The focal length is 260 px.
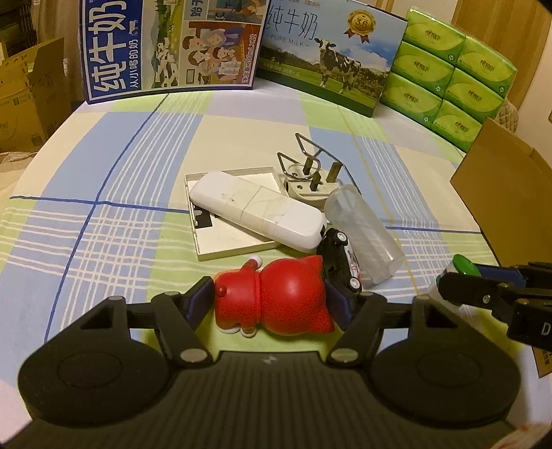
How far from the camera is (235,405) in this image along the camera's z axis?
4.4 cm

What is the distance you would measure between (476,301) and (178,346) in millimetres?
160

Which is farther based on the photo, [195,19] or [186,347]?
[195,19]

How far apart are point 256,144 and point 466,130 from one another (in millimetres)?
472

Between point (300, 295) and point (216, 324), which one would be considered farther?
point (216, 324)

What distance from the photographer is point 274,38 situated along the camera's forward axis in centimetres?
38.0

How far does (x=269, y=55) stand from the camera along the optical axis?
40.7 centimetres

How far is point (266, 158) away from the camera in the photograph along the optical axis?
274 millimetres

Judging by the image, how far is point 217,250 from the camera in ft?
0.591

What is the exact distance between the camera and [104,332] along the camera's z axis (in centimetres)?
6.1

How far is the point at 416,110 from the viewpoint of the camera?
1.509 feet

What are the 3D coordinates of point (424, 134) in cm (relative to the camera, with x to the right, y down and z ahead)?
(31.9, -17.4, 44.0)

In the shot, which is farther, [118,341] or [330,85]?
[330,85]

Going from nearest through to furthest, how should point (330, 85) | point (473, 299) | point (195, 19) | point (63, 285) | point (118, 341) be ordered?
point (118, 341) → point (473, 299) → point (63, 285) → point (195, 19) → point (330, 85)

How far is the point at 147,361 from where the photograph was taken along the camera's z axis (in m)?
0.053

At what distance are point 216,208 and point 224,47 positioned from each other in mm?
279

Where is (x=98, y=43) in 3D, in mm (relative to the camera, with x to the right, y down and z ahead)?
(-236, -243, 232)

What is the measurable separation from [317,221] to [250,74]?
30.5 centimetres

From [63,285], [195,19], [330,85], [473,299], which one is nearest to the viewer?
[473,299]

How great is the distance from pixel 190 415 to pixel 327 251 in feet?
0.498

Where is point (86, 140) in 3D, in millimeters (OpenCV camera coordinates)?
(-223, -95, 244)

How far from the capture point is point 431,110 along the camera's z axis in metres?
0.439

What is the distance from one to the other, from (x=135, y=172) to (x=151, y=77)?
19.3 cm
